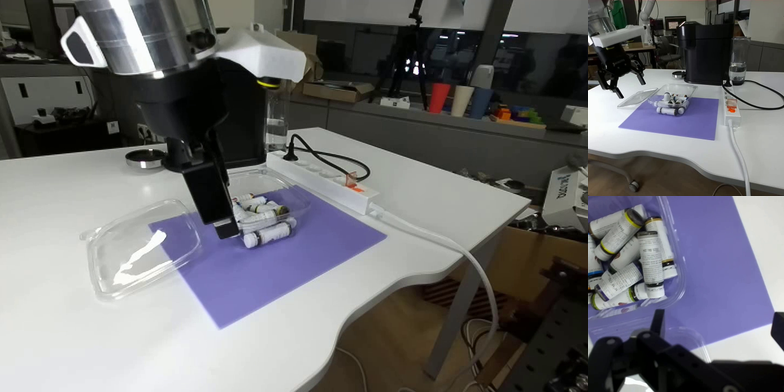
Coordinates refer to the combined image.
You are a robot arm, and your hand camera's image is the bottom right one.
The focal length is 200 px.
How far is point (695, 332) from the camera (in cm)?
28.1
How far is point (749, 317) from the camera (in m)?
0.269
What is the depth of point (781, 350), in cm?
26.7
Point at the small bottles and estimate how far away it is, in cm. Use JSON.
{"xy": [651, 261], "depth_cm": 23.7}
